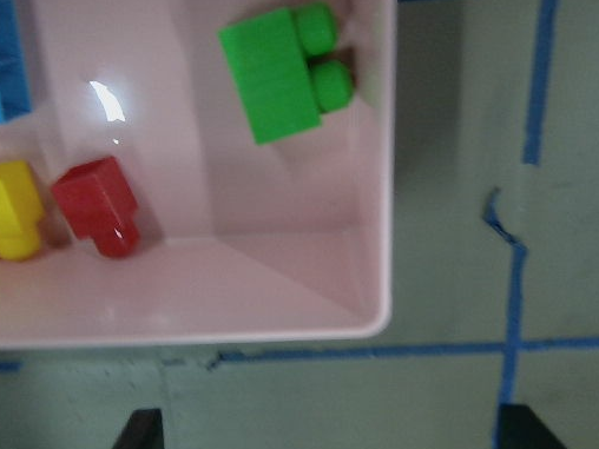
Down or up in the picture: which way must the red block @ 93,197 go to end up at the green block @ 285,97? Answer: up
Is the width of the red block @ 93,197 under 7 cm? Reply YES or NO. Answer: YES
With the green block @ 285,97 as the goal, is the required motion of the red block @ 93,197 to the left or to the right in the image? Answer: right
